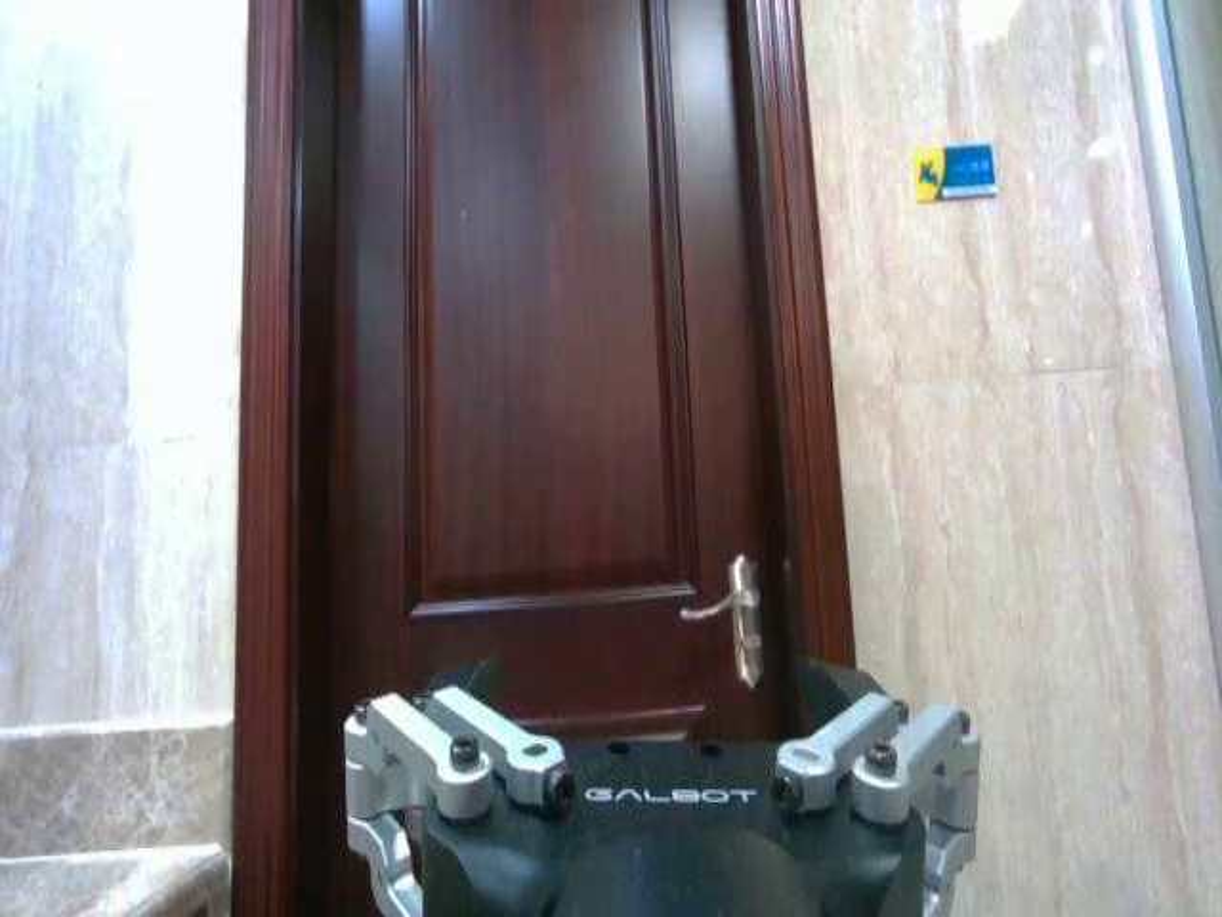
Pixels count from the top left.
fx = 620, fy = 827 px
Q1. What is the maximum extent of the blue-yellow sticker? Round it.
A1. 12 centimetres.

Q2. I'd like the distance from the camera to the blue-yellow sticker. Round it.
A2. 92 centimetres.

